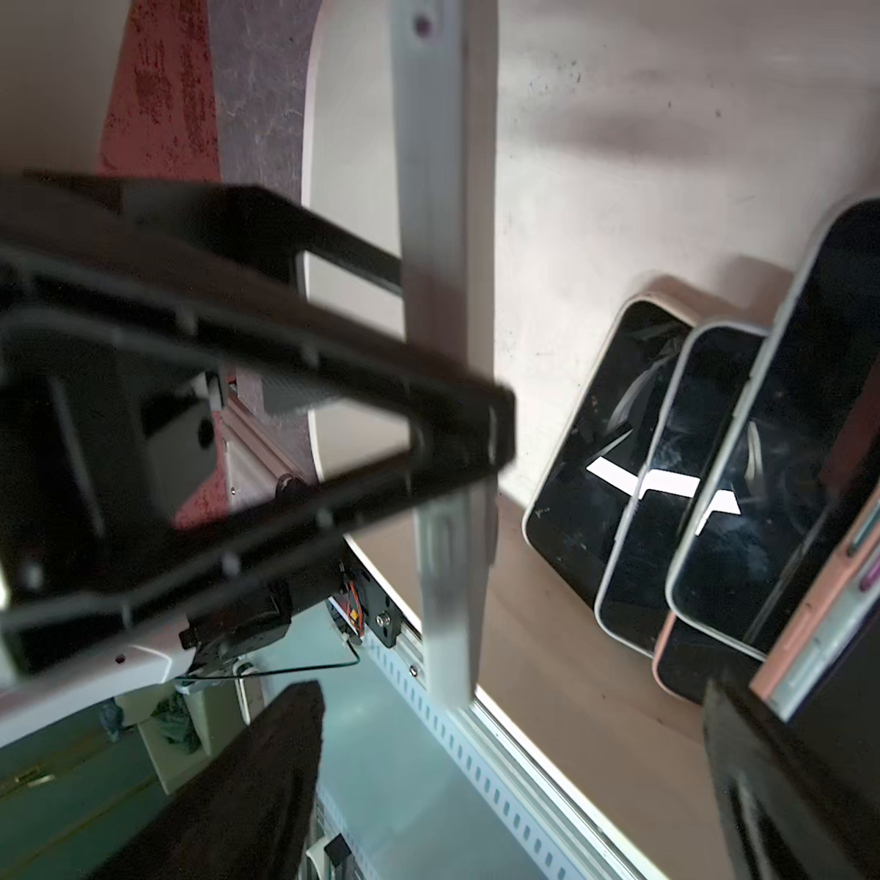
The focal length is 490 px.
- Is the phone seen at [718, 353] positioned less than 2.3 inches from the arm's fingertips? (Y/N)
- N
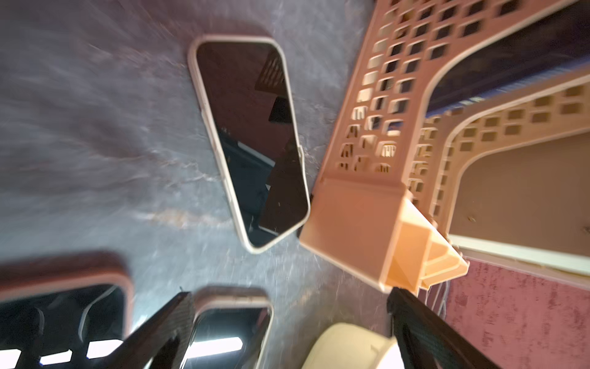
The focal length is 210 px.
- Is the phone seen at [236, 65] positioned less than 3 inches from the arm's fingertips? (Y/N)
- N
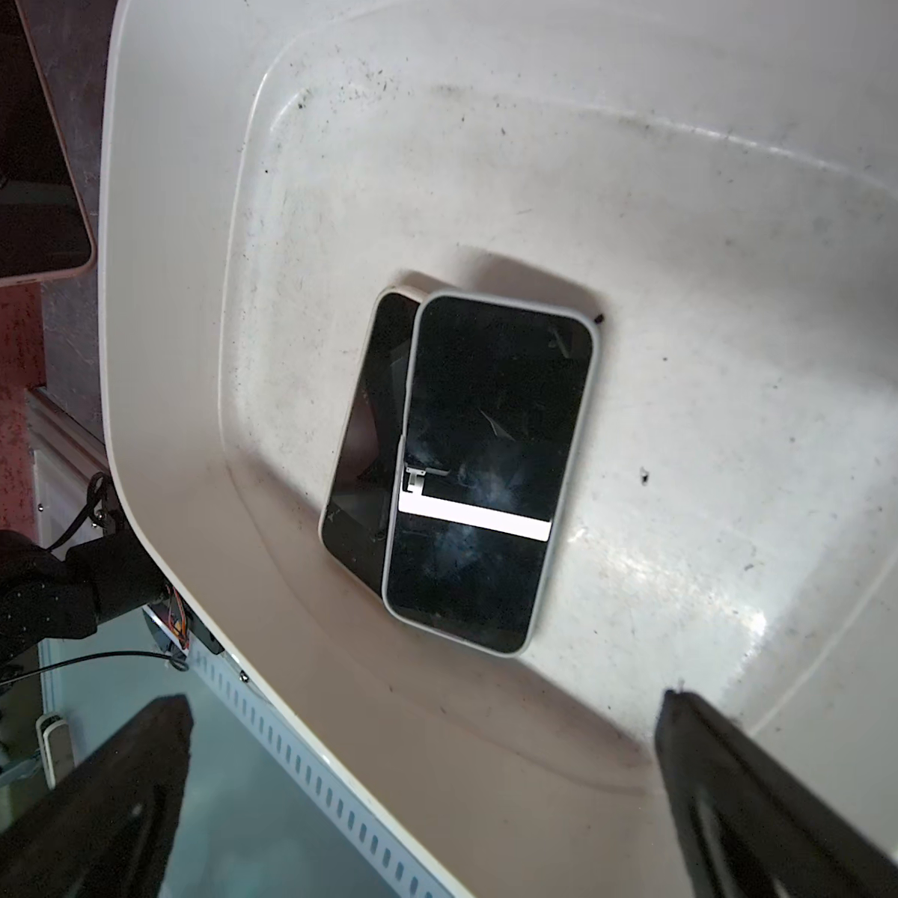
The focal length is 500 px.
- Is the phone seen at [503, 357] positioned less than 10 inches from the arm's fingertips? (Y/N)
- Y
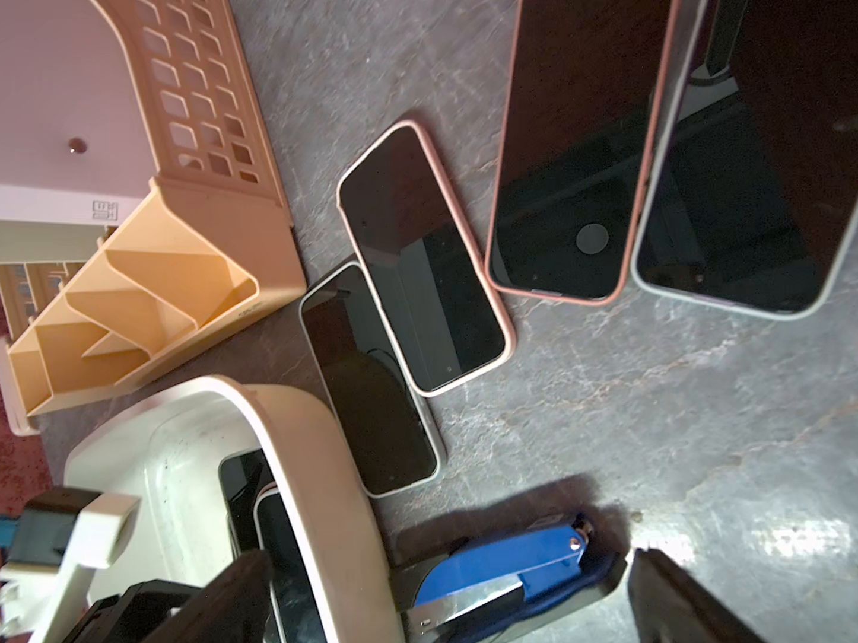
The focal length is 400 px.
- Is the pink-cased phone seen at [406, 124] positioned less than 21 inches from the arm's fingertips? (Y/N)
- Y
